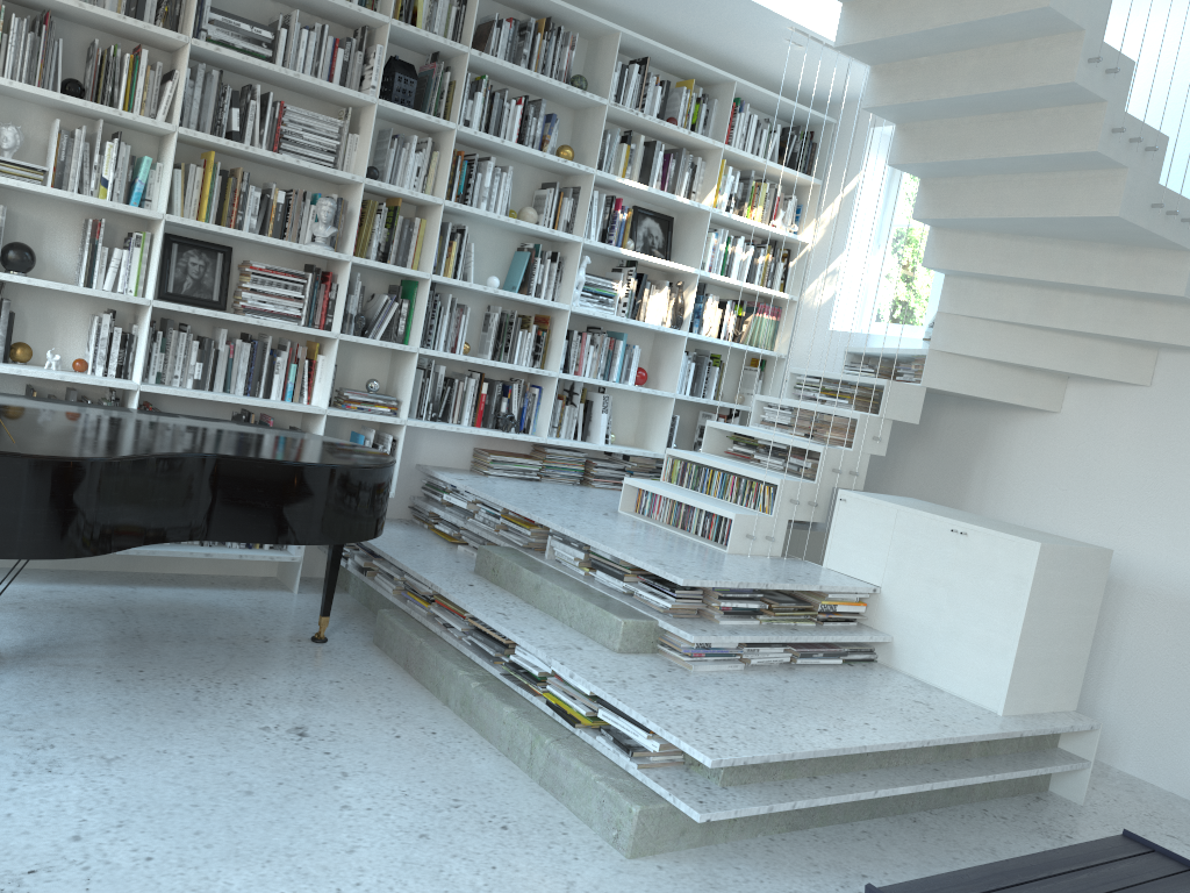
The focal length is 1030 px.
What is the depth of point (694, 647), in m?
3.83
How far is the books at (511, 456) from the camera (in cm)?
577.5
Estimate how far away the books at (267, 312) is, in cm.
488.5
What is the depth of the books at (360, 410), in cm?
518.6
